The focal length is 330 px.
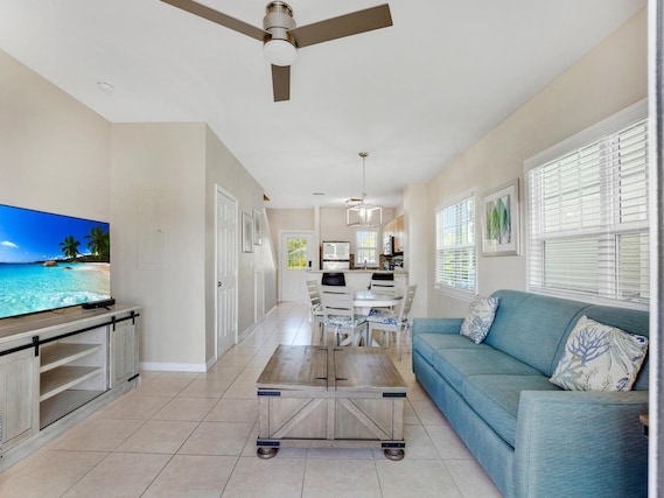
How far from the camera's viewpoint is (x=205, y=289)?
3.51 metres

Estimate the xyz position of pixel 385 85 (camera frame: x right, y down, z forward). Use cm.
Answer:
(44, -135, 277)

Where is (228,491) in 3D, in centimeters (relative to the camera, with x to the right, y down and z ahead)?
(-55, 128, 173)

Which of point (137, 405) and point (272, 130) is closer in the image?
point (137, 405)

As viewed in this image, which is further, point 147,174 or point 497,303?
point 147,174

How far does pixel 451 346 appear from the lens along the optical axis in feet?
8.94

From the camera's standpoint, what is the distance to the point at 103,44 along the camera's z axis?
218cm

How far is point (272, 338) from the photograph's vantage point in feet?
16.3

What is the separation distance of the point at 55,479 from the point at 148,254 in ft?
7.01

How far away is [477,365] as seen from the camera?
2278 mm

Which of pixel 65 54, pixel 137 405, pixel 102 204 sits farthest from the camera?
pixel 102 204

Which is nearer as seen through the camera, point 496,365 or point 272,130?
point 496,365

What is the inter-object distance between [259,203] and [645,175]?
542 cm

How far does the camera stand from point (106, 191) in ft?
11.2

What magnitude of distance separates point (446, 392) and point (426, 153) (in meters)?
3.21

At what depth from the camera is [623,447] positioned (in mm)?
1423

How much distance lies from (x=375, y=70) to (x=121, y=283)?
3.26m

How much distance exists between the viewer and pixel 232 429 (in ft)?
7.70

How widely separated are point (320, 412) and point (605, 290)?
2.06 metres

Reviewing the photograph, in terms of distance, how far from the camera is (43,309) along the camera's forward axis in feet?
7.59

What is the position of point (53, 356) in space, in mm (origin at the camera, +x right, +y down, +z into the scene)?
(-2043, 785, 2353)

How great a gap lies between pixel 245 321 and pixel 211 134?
2.82m

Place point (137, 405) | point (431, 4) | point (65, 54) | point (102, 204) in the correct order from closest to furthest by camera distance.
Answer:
1. point (431, 4)
2. point (65, 54)
3. point (137, 405)
4. point (102, 204)
